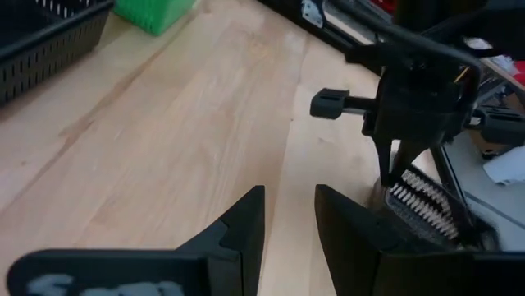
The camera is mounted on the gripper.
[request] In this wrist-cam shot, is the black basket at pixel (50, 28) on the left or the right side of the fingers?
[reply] Left for the black basket at pixel (50, 28).
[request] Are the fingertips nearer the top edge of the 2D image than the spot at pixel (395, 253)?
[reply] Yes.
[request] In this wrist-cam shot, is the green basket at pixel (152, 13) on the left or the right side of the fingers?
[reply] Left for the green basket at pixel (152, 13).
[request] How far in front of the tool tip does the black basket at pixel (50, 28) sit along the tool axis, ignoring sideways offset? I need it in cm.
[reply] The black basket at pixel (50, 28) is 12.9 cm ahead.
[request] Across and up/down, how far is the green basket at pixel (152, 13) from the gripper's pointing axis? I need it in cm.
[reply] The sideways and vertical offset from the gripper's axis to the green basket at pixel (152, 13) is 14.1 cm left and 9.7 cm up.
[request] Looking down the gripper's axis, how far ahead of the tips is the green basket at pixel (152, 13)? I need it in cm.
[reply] About 24.9 cm.
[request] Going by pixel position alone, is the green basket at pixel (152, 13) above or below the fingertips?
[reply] The green basket at pixel (152, 13) appears above the fingertips in the image.
